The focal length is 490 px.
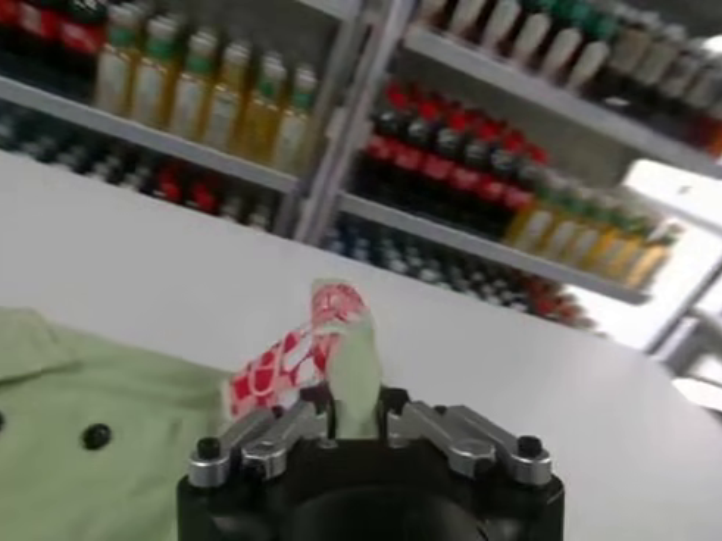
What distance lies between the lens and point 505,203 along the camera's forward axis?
45.67 inches

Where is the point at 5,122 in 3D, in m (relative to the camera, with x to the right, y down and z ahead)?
(-0.770, -0.320, 0.991)

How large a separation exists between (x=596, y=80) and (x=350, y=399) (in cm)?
113.1

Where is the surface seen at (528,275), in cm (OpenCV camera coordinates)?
(48.0, 1.5, 143.6)

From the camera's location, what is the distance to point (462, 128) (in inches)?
42.29

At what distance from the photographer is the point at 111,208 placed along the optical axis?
0.492 m

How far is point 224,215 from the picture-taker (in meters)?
1.098

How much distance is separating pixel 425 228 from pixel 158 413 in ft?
2.921

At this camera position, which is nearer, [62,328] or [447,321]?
[62,328]

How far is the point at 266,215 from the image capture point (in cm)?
118.4

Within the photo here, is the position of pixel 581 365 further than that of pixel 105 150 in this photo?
No

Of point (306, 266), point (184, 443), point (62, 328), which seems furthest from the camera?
point (306, 266)

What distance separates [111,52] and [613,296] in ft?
4.223

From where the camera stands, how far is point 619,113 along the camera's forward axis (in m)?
1.130

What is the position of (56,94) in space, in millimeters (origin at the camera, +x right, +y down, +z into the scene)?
(-584, -337, 887)

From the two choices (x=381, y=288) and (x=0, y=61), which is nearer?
(x=381, y=288)

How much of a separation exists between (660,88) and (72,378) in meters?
1.273

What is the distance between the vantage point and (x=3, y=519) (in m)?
0.212

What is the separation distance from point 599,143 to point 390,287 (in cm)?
118.0

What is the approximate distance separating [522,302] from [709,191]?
1034mm

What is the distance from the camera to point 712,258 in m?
2.033

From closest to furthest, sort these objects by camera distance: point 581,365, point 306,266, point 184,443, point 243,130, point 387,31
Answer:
point 184,443, point 306,266, point 581,365, point 387,31, point 243,130

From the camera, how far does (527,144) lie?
120.4 centimetres
